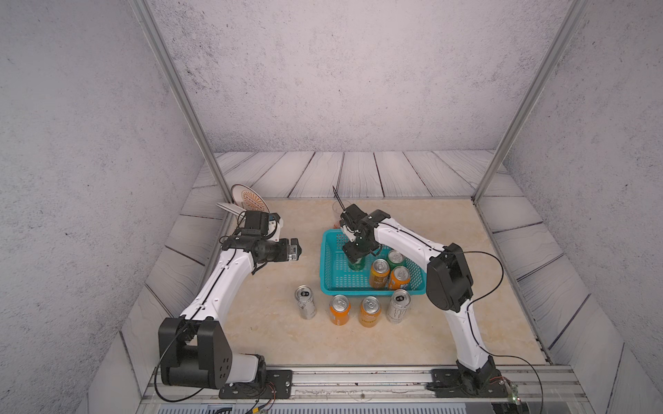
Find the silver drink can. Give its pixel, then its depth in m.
(304, 294), 0.779 m
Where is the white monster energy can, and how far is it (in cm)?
(399, 304), 76.5 cm
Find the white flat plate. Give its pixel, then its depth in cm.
(230, 209), 92.0 cm
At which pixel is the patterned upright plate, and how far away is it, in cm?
(243, 196), 105.9 cm
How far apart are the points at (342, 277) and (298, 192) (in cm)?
48.5
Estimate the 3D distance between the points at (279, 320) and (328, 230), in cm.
35.6
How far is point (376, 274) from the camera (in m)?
0.861
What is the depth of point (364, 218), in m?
0.719
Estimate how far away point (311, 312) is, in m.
0.836
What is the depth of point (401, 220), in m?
1.135
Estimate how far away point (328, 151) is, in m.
1.076
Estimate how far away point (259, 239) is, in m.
0.624
